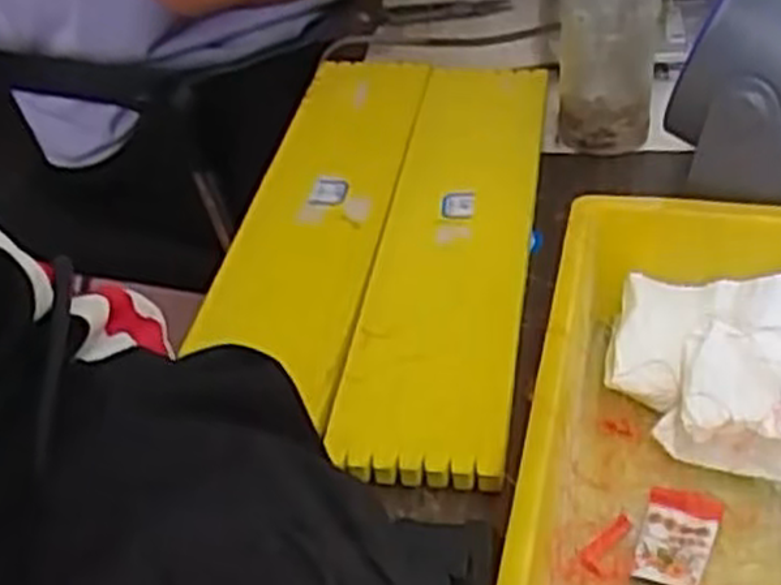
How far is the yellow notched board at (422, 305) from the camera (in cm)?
55.9
